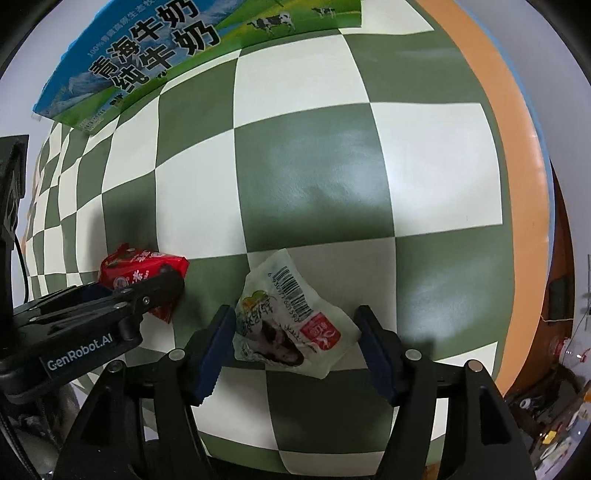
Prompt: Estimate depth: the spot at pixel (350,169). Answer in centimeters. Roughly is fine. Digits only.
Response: 11

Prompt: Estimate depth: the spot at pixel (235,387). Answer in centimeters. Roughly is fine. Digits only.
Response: 12

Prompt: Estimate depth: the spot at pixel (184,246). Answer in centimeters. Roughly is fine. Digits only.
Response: 13

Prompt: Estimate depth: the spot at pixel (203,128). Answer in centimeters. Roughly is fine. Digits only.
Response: 13

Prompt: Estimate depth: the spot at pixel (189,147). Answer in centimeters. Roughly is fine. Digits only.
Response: 13

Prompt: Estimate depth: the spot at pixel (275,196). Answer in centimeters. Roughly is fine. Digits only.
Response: 12

